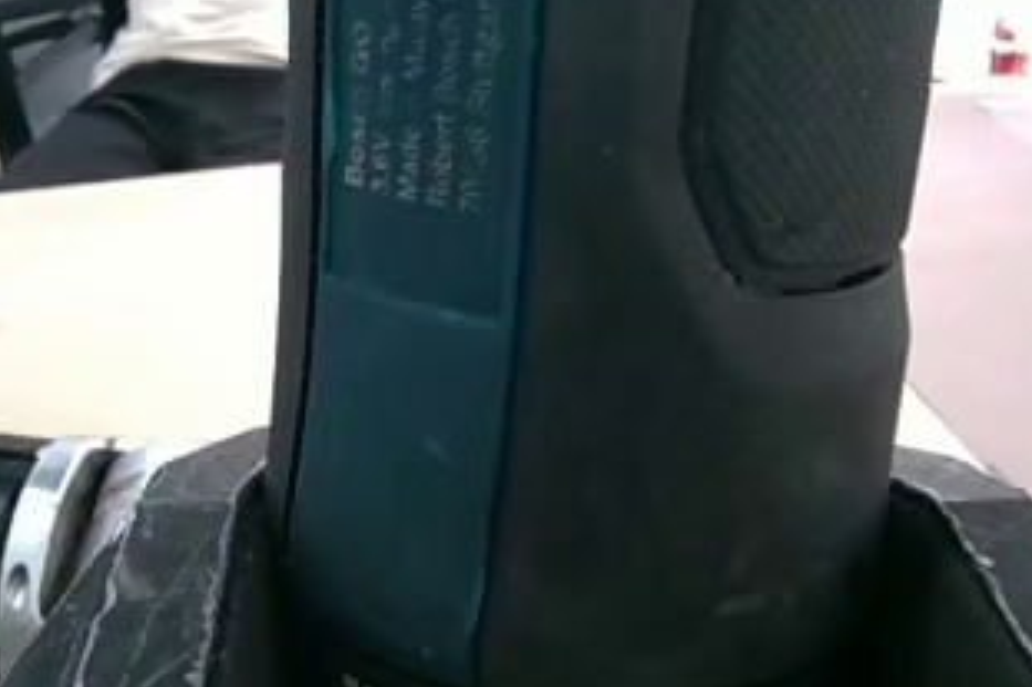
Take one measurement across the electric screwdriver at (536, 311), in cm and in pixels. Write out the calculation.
Real span ≈ 3.4 cm
Opposite edges: (285, 304), (908, 323)
Span in the image = √((908 - 285)² + (323 - 304)²) = 623 px
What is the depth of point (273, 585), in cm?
7.8
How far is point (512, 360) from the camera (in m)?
0.065
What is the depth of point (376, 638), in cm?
7.3
